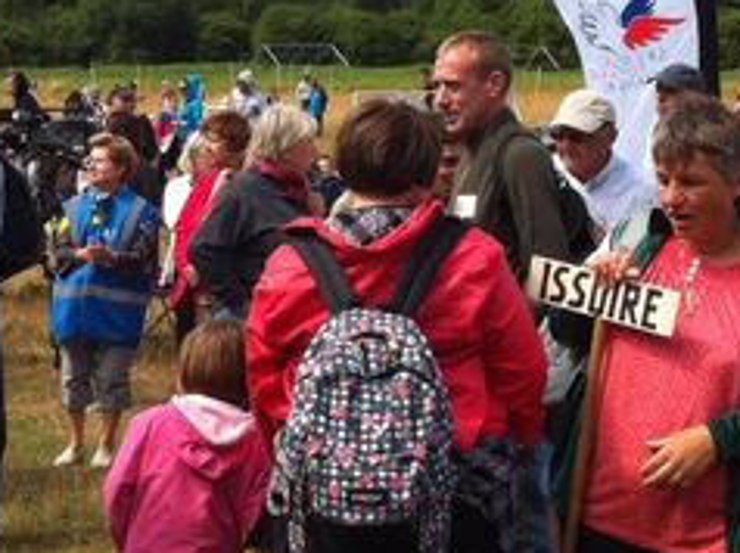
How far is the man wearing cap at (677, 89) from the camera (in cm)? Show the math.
Edges: (655, 107), (708, 82)
Real size ≈ 19.8 cm
Size in pixels = √((708 − 655)² + (107 − 82)²) = 59 px
Focal length ≈ 1910 px
Distance from the camera = focal length × real size ÷ size in pixels = 1910 × 19.8 ÷ 59 = 641.0 cm
